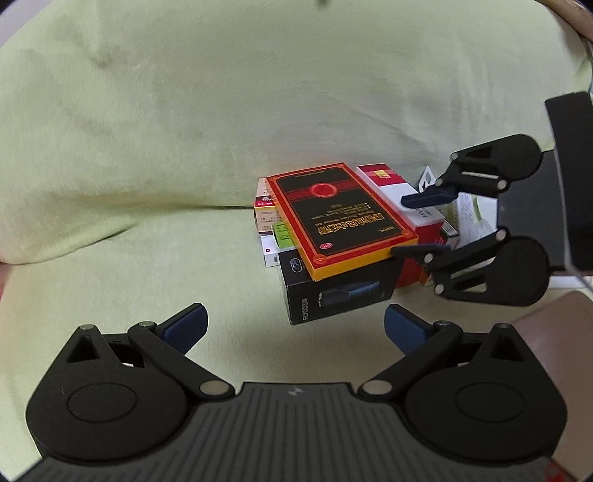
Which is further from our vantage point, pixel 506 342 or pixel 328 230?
pixel 328 230

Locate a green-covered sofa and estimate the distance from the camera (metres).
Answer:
[185,129], 0.326 metres

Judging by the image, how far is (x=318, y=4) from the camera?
0.228 metres

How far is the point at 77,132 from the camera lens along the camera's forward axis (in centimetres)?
29.0

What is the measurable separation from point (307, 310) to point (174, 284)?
0.198m

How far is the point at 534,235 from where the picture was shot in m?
0.120

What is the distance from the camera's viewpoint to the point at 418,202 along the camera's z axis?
0.236m

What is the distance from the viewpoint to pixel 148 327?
0.090 metres

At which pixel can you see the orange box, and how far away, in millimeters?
(342, 219), 273 millimeters

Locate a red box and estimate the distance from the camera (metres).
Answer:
(392,189), 0.301 metres

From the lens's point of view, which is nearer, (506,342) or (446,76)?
(506,342)

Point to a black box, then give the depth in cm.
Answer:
(333,292), 27.0 cm

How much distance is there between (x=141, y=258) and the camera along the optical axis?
394 millimetres

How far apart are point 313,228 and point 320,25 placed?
0.236 meters

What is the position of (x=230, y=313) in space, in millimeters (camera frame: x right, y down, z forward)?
(-81, 86, 324)

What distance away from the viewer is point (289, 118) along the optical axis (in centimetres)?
32.6

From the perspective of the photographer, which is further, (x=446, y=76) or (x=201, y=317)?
(x=446, y=76)

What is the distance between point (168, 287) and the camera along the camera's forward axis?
0.355 meters

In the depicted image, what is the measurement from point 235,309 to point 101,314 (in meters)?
0.211

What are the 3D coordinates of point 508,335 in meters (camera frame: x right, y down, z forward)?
(0.072, 0.032, 0.070)

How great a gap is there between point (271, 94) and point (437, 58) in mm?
225
